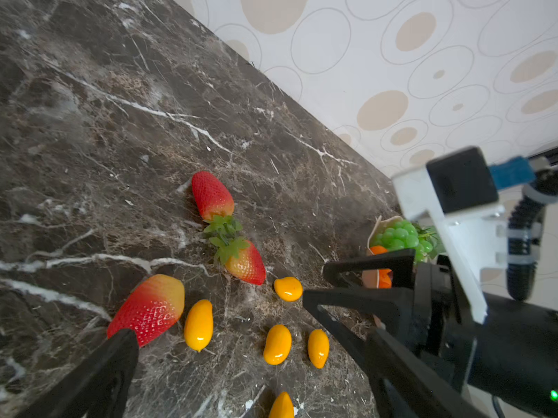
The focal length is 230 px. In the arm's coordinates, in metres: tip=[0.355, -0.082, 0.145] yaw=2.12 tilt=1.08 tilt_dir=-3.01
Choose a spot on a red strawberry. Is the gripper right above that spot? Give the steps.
Red strawberry: at (149, 312)
Where the gripper would land: (152, 342)
Gap right in the picture ≈ -0.008 m
Gap up in the picture ≈ 0.019 m
Picture right, in the arm's axes = (cos(yaw), sin(yaw)) = (cos(2.12), sin(2.12)) = (-0.522, 0.853)
Picture up, in the arm's axes = (-sin(yaw), cos(yaw)) = (-0.853, -0.522)
Move = gap right × picture right + gap up × picture up = -0.008 × (-0.522, 0.853) + 0.019 × (-0.853, -0.522) = (-0.012, -0.017) m
Goal = tip + move = (0.355, -0.082) + (-0.012, -0.017) = (0.343, -0.099) m
Distance to move = √((-0.012)² + (-0.017)²) = 0.021 m
Lined up (within 0.02 m)? 0.021 ≥ 0.02, so no
